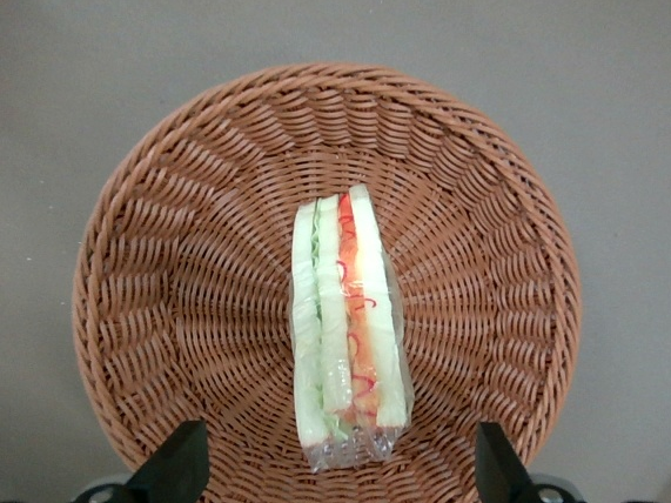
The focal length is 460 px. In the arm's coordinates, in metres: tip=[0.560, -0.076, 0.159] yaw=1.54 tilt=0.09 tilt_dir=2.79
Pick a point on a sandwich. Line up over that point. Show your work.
Sandwich: pixel (348, 329)
Spot straight below the gripper: (347, 403)
Offset right in the image: about 0.000 m
Offset up in the image: about 0.027 m
Image right, in the arm's axes = (cos(yaw), sin(yaw)) = (cos(1.54), sin(1.54)) = (0.031, 1.000)
Image up, in the arm's axes = (-sin(yaw), cos(yaw)) = (-1.000, 0.031)
Move = offset right * image right + offset up * image up = 0.000 * (0.031, 1.000) + 0.027 * (-1.000, 0.031) = (-0.027, 0.001) m
Goal = tip + move = (0.560, -0.076) + (-0.027, 0.001) = (0.533, -0.075) m
Length of the move = sqrt((-0.027)^2 + 0.001^2) = 0.027 m
Already lined up (within 0.02 m)? 0.027 >= 0.02, so no
